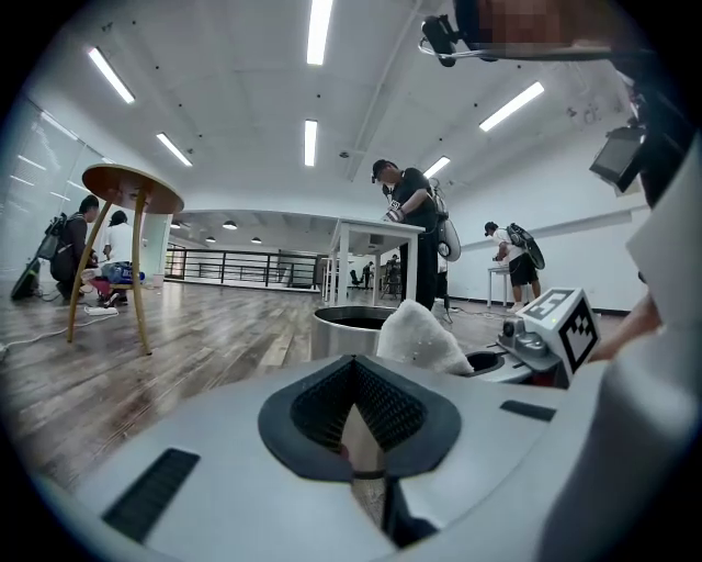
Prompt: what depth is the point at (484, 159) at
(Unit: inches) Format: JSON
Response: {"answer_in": 104.6}

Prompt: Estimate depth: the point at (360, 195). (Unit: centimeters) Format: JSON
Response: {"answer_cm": 463.2}

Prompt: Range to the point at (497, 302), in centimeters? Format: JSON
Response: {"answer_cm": 302.3}

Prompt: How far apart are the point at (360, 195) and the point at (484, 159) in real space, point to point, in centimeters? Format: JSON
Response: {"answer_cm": 337.1}

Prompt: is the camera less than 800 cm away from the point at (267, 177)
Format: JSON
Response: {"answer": true}

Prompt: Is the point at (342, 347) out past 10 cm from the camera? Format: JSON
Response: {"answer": true}

